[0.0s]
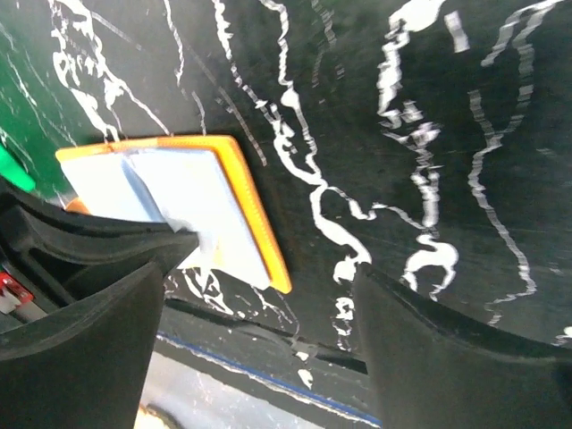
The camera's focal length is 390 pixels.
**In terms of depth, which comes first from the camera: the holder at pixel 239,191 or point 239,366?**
The holder at pixel 239,191

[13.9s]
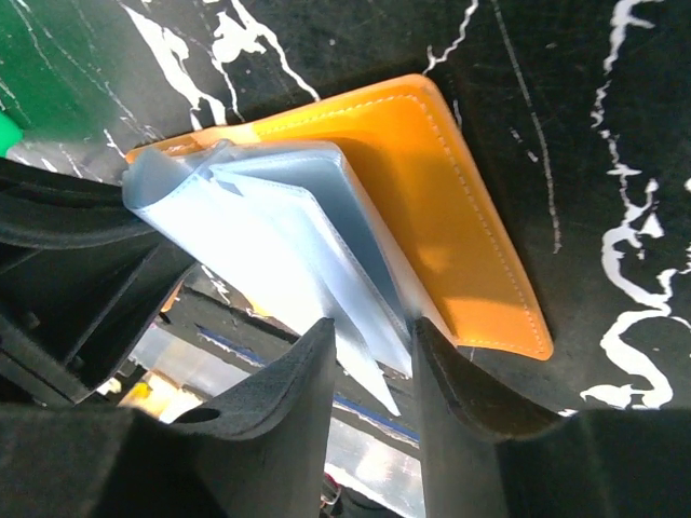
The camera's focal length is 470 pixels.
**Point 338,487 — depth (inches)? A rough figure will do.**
36 inches

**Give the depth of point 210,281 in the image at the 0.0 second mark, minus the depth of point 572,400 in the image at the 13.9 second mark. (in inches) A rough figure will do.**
5 inches

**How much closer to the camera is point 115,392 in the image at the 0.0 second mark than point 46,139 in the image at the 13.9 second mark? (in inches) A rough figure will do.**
6 inches

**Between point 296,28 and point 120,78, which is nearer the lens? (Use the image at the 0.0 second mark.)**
Point 296,28

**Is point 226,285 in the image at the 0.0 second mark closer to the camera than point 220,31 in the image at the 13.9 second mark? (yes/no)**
No

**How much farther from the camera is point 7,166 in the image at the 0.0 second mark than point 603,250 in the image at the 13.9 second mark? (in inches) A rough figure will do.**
8 inches

